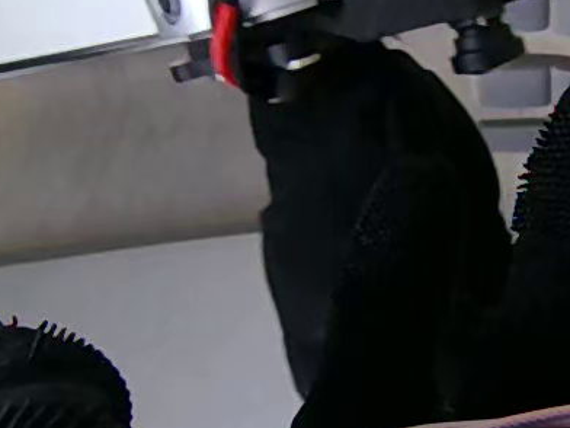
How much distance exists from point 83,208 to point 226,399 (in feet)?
1.070

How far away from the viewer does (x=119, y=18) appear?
1897 mm

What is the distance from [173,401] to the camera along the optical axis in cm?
71.8

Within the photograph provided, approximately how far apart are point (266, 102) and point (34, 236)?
753 mm

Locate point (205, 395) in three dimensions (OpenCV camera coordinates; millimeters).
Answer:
(-60, 151, 711)

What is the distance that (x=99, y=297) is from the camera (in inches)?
32.76

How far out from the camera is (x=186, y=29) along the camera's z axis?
20.5 centimetres

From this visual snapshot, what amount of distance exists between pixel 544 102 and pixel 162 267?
440mm

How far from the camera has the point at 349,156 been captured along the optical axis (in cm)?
20.1

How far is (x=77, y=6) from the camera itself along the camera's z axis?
1893mm

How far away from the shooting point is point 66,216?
3.065 ft

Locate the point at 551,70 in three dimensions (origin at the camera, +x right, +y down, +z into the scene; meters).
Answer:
(0.305, -0.166, 0.871)

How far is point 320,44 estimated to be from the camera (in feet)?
0.651

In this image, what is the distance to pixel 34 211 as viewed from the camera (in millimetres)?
954

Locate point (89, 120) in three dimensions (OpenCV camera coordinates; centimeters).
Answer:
(-22.3, -11.4, 103.6)
